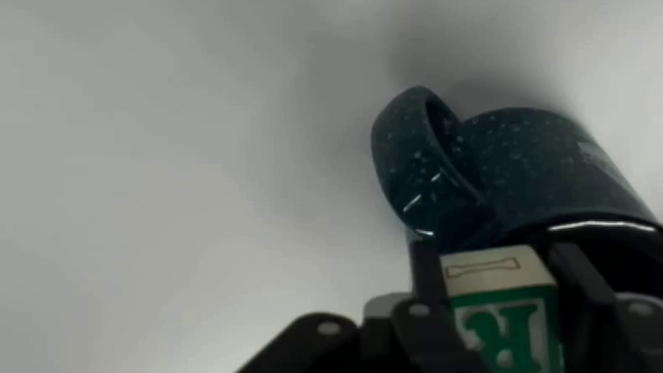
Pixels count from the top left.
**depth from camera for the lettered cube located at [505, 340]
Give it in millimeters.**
149 mm

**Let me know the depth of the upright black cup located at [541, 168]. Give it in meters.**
0.207 m

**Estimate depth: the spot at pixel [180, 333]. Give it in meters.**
0.341 m

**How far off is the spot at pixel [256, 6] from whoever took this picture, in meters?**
0.243 m

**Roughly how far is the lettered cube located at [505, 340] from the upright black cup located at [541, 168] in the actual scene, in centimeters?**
7.8 cm

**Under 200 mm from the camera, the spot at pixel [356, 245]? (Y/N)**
N

